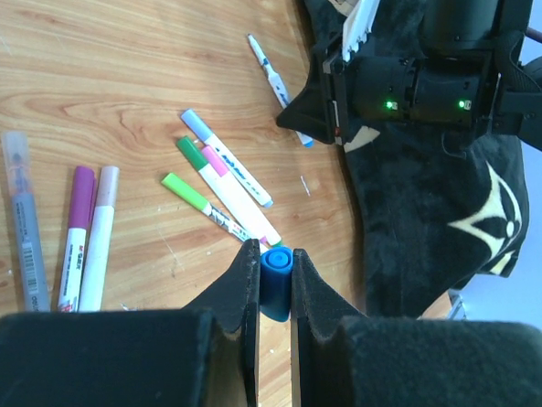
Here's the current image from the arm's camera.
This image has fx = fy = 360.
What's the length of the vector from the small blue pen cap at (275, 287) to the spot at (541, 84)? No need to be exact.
About 0.25 m
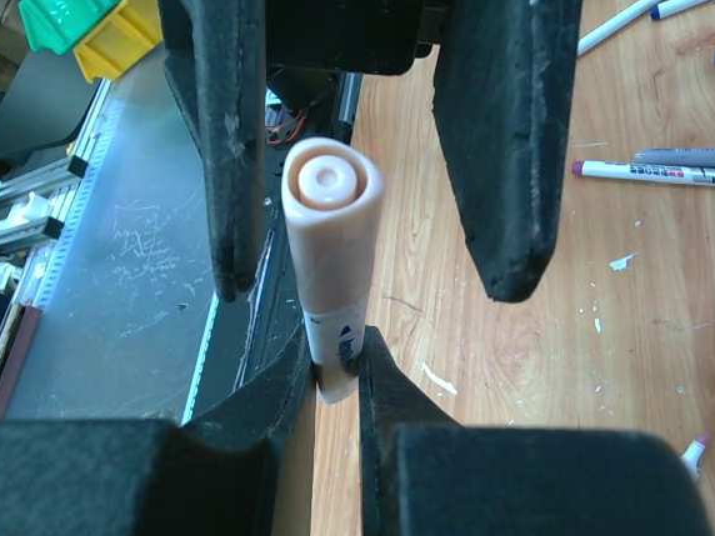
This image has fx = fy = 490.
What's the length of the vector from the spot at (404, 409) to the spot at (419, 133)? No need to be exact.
About 0.38 m
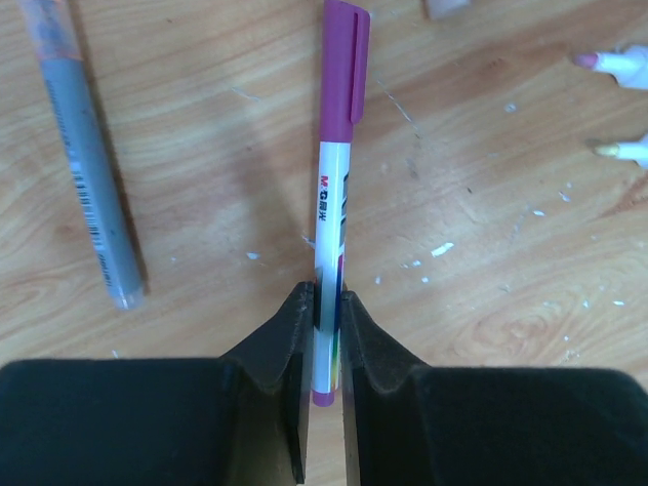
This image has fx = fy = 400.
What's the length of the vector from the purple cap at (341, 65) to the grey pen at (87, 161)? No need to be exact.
About 0.08 m
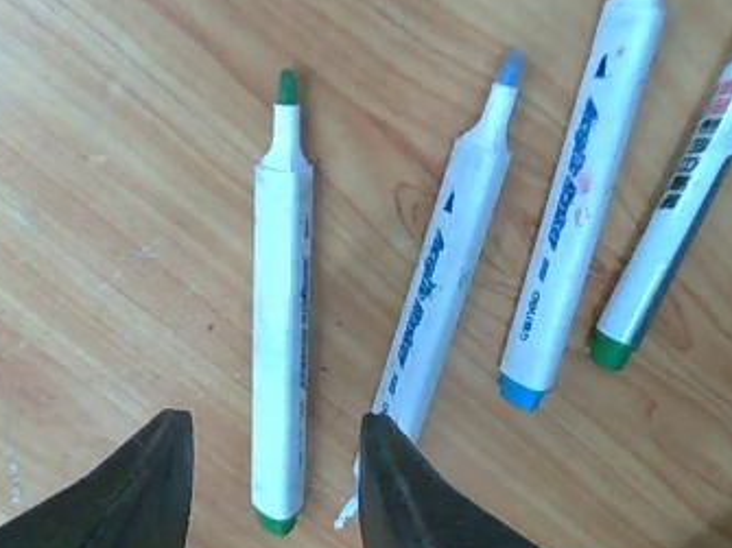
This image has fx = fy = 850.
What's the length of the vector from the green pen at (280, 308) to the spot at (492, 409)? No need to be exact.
About 0.06 m
